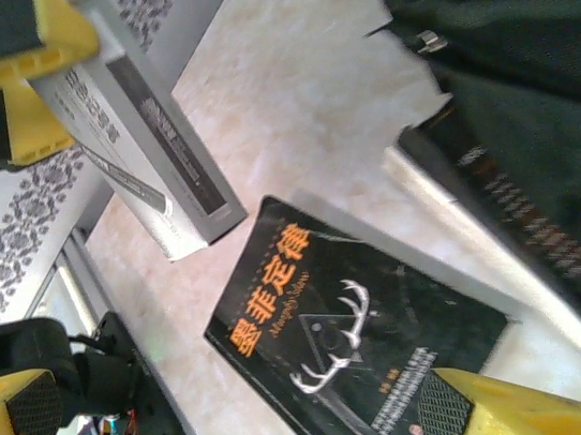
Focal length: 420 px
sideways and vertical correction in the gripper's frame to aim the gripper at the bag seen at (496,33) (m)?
Right: 0.12 metres and up: 0.07 metres
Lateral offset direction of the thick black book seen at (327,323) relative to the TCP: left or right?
Right
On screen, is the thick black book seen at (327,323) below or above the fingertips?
Above
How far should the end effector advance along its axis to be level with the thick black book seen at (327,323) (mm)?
180 millimetres
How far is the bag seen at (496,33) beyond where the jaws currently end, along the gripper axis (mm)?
139 millimetres
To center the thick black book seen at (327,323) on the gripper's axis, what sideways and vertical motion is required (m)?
Right: 0.07 metres and down: 0.12 metres
